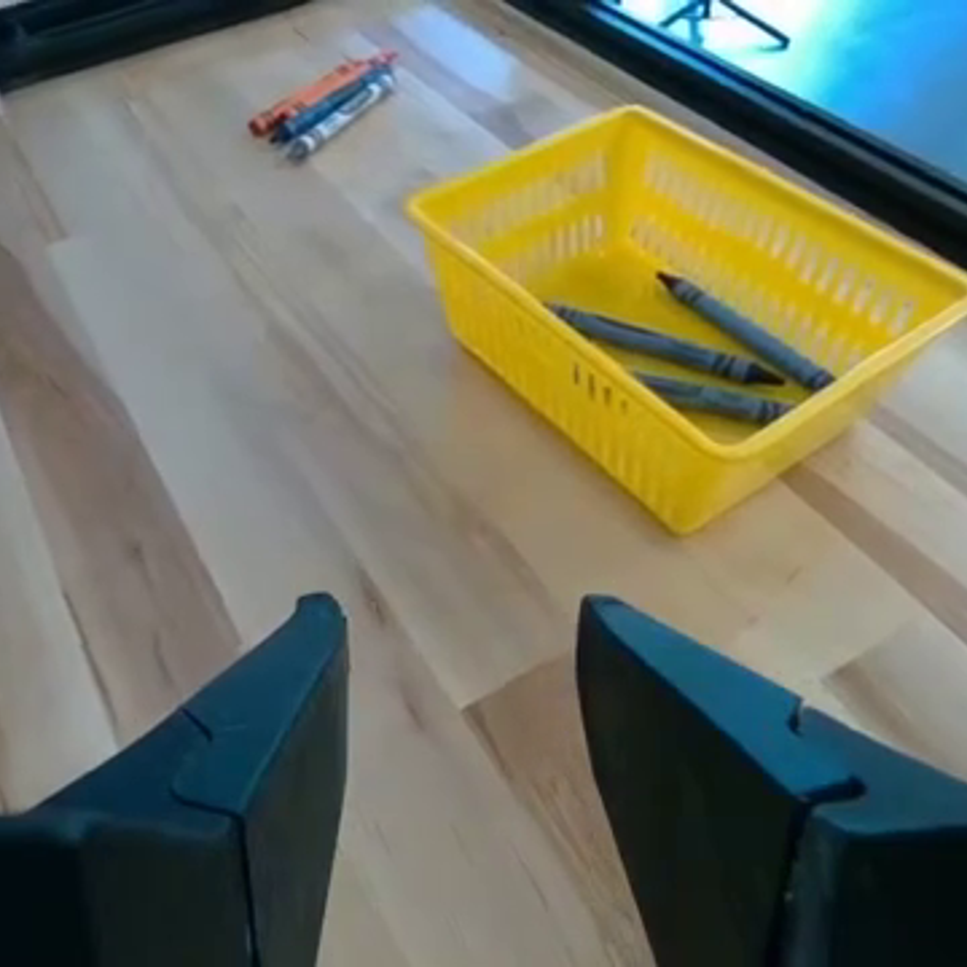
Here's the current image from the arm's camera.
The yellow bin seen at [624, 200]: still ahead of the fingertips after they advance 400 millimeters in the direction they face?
No.
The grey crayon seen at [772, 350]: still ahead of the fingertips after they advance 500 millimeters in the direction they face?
No.
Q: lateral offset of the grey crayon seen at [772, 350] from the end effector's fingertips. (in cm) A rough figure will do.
Right by 13 centimeters.
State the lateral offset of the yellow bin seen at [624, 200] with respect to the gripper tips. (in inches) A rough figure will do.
Right by 3 inches.
